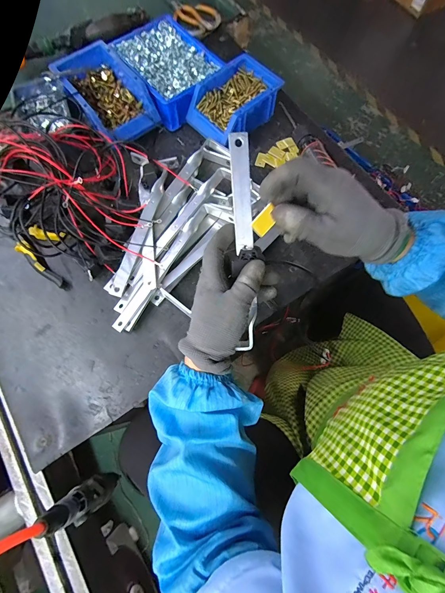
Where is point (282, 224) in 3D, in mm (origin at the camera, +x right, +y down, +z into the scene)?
(58, -70, 273)

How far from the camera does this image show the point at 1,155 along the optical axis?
46.6cm

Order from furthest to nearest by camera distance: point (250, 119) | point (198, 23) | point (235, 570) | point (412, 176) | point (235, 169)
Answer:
point (412, 176), point (198, 23), point (250, 119), point (235, 169), point (235, 570)

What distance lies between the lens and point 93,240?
436mm

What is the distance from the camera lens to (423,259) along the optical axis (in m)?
0.28

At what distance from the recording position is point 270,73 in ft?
1.66

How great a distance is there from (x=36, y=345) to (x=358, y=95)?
6.478 ft

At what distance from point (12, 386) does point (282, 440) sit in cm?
41.1

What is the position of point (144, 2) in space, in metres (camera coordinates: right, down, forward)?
(-0.192, -0.730, 0.696)

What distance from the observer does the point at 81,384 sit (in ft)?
1.33

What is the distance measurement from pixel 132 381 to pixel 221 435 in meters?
0.18

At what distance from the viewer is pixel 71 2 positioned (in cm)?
66.8

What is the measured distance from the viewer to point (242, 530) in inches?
10.68

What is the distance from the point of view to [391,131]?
1.52 metres

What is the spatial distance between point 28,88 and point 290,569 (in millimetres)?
784

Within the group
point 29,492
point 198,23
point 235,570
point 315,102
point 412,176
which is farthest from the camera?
point 315,102

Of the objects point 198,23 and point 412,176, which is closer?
point 198,23

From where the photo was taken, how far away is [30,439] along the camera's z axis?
1.265 ft

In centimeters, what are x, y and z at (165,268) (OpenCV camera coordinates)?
(-9.0, -4.4, 44.0)

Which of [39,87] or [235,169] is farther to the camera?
[39,87]

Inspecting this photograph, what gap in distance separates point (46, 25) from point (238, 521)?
1042 millimetres

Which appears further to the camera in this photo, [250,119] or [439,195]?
[439,195]

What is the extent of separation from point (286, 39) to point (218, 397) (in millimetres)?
2392
